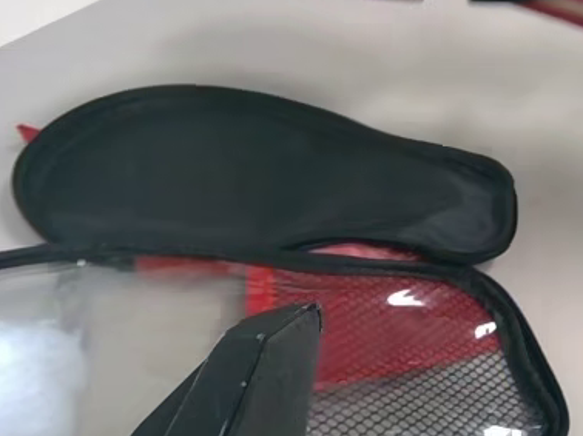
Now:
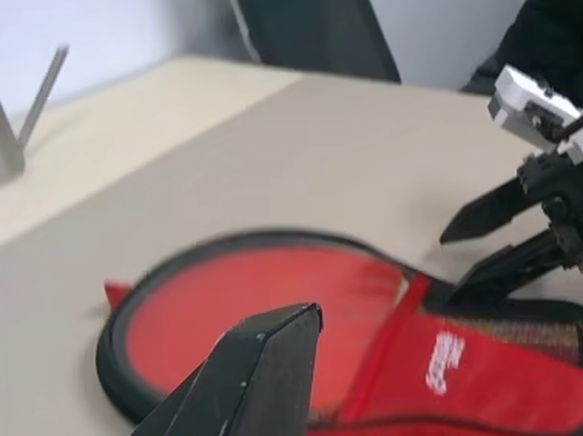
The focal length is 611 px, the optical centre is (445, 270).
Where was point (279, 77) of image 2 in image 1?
out of view
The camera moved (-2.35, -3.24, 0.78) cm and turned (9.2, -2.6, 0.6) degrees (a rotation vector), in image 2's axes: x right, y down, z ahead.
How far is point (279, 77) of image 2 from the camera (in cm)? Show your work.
Same point in image 1: out of view, so can't triangulate
Depth by eye: about 80.3 cm
